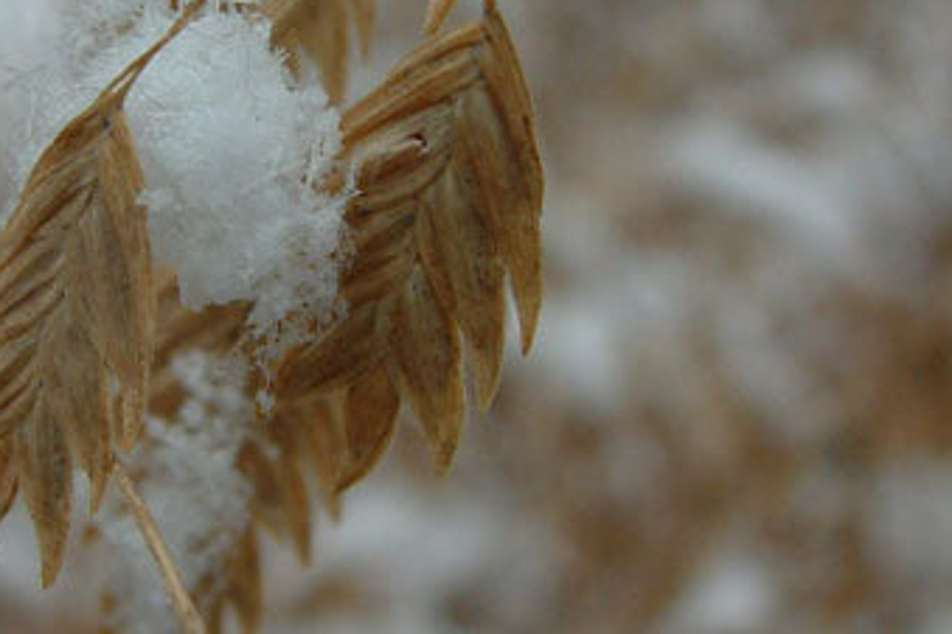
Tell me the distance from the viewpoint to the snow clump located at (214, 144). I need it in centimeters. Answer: 10.8 cm, roughly.
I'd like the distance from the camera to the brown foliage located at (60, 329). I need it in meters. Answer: Somewhere near 0.103 m.
